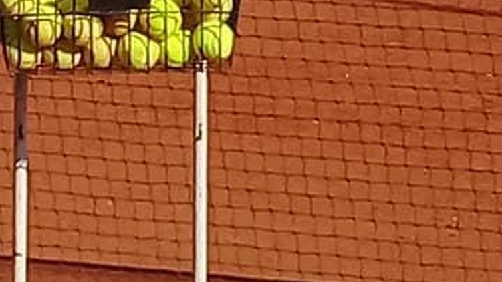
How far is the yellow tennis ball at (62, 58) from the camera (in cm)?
416.8
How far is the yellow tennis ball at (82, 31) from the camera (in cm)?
414.8
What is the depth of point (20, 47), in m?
4.176
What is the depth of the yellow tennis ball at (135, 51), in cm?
417.6
